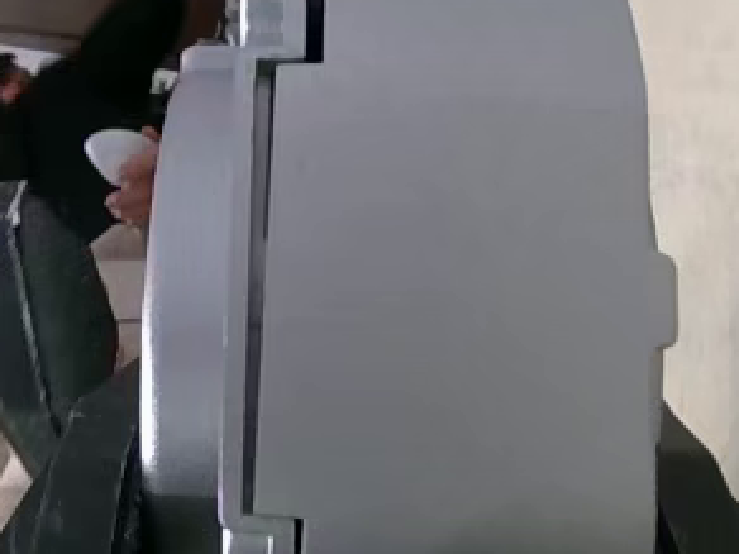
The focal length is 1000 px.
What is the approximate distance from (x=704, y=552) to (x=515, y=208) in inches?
1.06

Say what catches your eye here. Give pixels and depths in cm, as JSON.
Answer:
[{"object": "lid", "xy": [196, 284], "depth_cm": 7.1}, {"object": "motor housing", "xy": [449, 264], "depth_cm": 6.7}]

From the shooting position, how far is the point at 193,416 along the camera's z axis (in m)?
0.07

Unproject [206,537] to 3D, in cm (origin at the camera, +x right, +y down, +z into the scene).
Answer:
(-1.2, 1.9, 7.2)

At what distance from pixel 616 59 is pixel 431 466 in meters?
0.03

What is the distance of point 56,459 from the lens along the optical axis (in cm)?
7.5

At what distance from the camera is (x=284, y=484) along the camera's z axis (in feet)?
0.21

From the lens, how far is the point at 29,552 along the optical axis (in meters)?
0.07

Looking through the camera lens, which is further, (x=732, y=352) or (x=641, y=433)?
(x=732, y=352)

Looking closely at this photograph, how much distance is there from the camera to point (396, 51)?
0.07 m

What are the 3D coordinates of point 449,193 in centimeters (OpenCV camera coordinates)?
(0.5, -0.6, 6.8)

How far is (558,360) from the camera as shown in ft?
0.22

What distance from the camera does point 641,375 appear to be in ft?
0.22

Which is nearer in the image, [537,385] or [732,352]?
[537,385]

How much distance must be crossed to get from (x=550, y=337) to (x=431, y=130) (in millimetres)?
16

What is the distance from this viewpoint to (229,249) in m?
0.07

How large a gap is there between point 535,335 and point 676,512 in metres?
0.02
